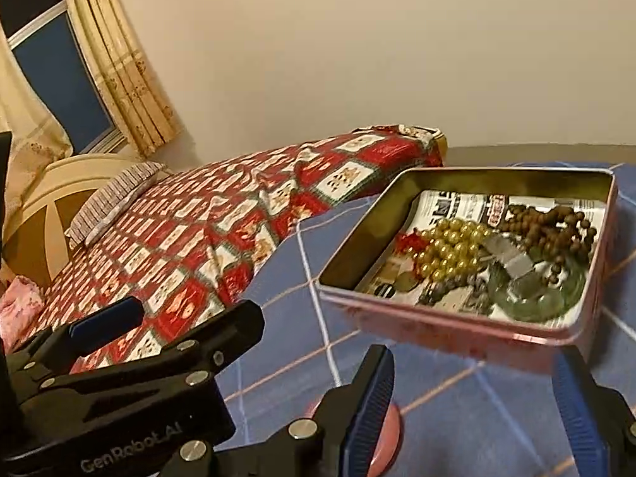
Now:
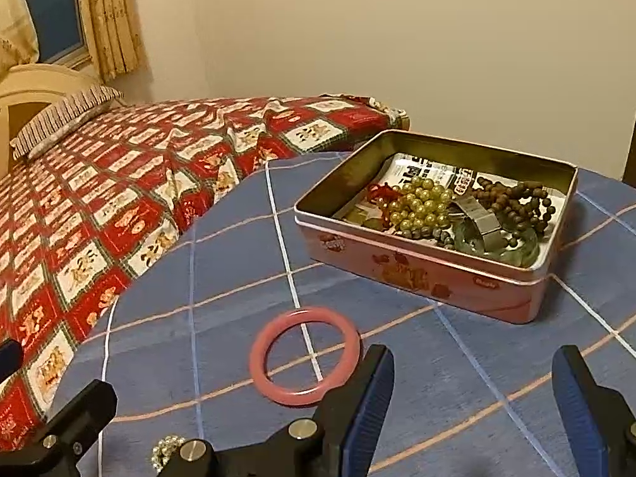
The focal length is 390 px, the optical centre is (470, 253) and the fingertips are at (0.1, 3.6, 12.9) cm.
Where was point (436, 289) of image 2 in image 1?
[472, 351]
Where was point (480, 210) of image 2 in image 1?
[510, 251]
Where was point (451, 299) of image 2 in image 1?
[490, 358]
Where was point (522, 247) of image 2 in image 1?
[563, 284]
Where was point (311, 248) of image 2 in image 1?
[347, 317]
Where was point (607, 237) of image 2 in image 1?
out of view
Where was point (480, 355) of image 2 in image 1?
[524, 422]
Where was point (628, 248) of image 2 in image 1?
out of view
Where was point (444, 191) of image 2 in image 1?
[476, 228]
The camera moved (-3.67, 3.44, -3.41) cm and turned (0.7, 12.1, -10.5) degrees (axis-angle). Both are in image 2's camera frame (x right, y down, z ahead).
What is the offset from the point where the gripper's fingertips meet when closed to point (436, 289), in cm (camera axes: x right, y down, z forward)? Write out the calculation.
In image 1: (472, 351)
Lens distortion: small
Corrected for the turn = (472, 351) rotated by (-0.7, -12.1, 10.5) degrees = (370, 350)
Parallax in x = 370 - 436 = -66 px
Pixels from centre = 370 - 470 = -100 px
Depth = (focal length * move right - pixels from centre * move ahead) / parallax = (390 * (-3.67) - (-100) * (-3.41)) / (-66) = (-1431.3 - 341) / (-66) = -1772.3 / (-66) = 26.9 cm
Right of the camera = (x - centre x) * depth / focal length = (436 - 470) * 26.9 / 390 = -2.3 cm
Down from the camera = (y - centre y) * depth / focal length = (289 - 253) * 26.9 / 390 = 2.5 cm
From the fingertips = (right, down, depth) - fingertips = (-2.3, 2.5, 26.9) - (0.1, 3.6, 12.9) = (-2.4, -1.1, 14.0) cm
Would closing now pinch that exact spot? no
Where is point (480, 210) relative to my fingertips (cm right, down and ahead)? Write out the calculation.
In image 1: (510, 251)
Lens distortion: small
Corrected for the turn = (510, 251) rotated by (-0.7, -12.1, 10.5) degrees = (427, 256)
Parallax in x = 427 - 480 = -53 px
Pixels from centre = 427 - 470 = -43 px
Depth = (focal length * move right - pixels from centre * move ahead) / parallax = (390 * (-3.67) - (-43) * (-3.41)) / (-53) = (-1431.3 - 146.63) / (-53) = -1577.93 / (-53) = 29.8 cm
Right of the camera = (x - centre x) * depth / focal length = (480 - 470) * 29.8 / 390 = 0.8 cm
Down from the camera = (y - centre y) * depth / focal length = (210 - 253) * 29.8 / 390 = -3.3 cm
From the fingertips = (right, down, depth) - fingertips = (0.8, -3.3, 29.8) - (0.1, 3.6, 12.9) = (0.7, -6.9, 16.9) cm
Would closing now pinch that exact spot? no
